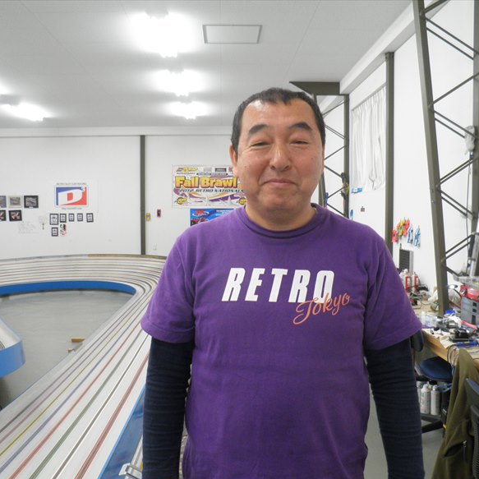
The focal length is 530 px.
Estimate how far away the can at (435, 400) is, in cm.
372.3
